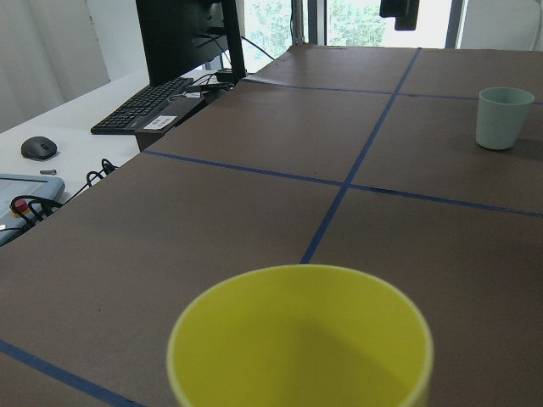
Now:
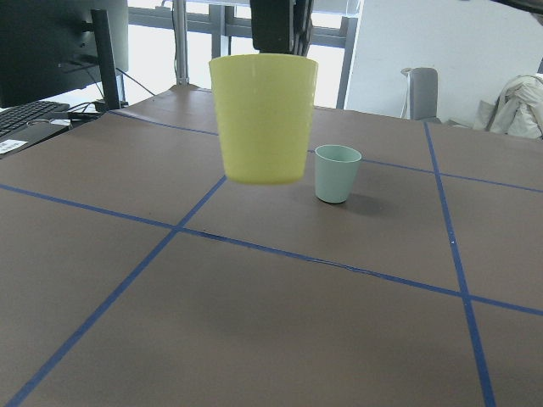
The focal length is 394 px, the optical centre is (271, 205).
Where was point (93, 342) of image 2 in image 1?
hidden
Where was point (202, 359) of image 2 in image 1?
hidden
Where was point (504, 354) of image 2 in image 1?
out of view
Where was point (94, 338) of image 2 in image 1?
hidden
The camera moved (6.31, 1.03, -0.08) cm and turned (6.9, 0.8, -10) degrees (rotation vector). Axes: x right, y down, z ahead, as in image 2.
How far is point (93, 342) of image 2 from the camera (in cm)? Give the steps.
Same point in image 1: hidden, so can't triangulate
Estimated depth ~ 39.7 cm
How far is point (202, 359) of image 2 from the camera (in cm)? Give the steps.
Same point in image 1: hidden, so can't triangulate
Estimated depth ~ 38.8 cm
